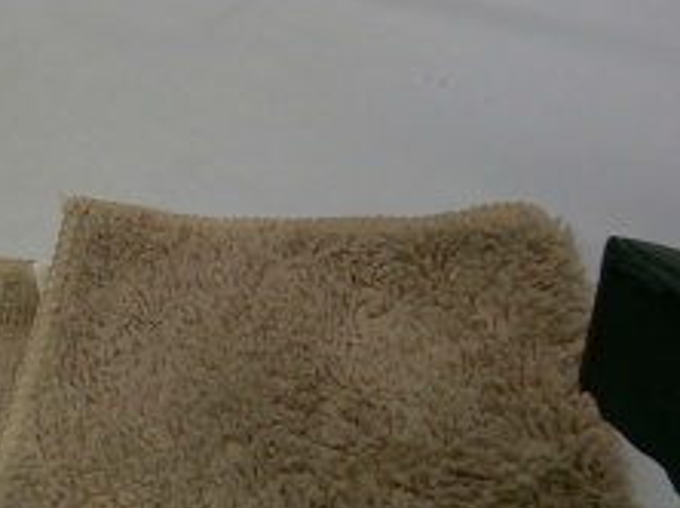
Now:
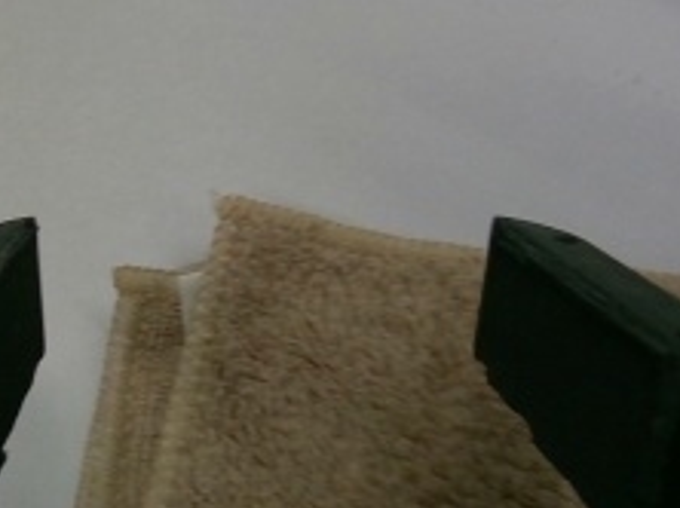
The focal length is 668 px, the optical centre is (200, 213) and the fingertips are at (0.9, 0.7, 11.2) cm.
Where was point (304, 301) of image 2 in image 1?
[135, 274]
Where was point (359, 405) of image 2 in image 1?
[171, 347]
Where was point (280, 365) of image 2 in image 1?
[112, 325]
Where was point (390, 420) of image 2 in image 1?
[193, 355]
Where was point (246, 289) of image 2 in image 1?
[86, 267]
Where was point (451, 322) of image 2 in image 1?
[245, 276]
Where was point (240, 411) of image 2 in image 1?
[78, 362]
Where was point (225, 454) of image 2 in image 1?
[64, 396]
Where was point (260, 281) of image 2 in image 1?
[98, 261]
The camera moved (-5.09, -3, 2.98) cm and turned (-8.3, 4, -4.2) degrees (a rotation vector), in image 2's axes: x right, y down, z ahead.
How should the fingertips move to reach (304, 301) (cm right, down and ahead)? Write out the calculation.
Match in image 1: (135, 274)
Lens distortion: small
Corrected for the turn = (135, 274) rotated by (8.3, -4, 4.2) degrees = (87, 171)
Disparity in x = 87 - 304 = -217 px
Pixels from centre = 87 - 200 = -113 px
Depth = (focal length · move right - pixels from centre · move ahead) / disparity = (668 · (-5.09) - (-113) · 2.98) / (-217) = (-3400.12 - (-336.74)) / (-217) = -3063.38 / (-217) = 14.1 cm
Right of the camera = (x - centre x) · depth / focal length = (304 - 200) · 14.1 / 668 = 2.2 cm
Down from the camera = (y - centre y) · depth / focal length = (301 - 213) · 14.1 / 668 = 1.9 cm
Offset = (right, down, depth) - fingertips = (2.2, 1.9, 14.1) - (0.9, 0.7, 11.2) = (1.3, 1.2, 2.9) cm
Between the fingers? no
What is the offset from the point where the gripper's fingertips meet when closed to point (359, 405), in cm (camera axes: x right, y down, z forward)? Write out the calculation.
Match in image 1: (171, 347)
Lens distortion: small
Corrected for the turn = (171, 347) rotated by (8.3, -4, 4.2) degrees = (119, 245)
Disparity in x = 119 - 359 = -240 px
Pixels from centre = 119 - 200 = -81 px
Depth = (focal length · move right - pixels from centre · move ahead) / disparity = (668 · (-5.09) - (-81) · 2.98) / (-240) = (-3400.12 - (-241.38)) / (-240) = -3158.74 / (-240) = 13.2 cm
Right of the camera = (x - centre x) · depth / focal length = (359 - 200) · 13.2 / 668 = 3.1 cm
Down from the camera = (y - centre y) · depth / focal length = (405 - 213) · 13.2 / 668 = 3.8 cm
Offset = (right, down, depth) - fingertips = (3.1, 3.8, 13.2) - (0.9, 0.7, 11.2) = (2.2, 3.1, 2.0) cm
Between the fingers? no
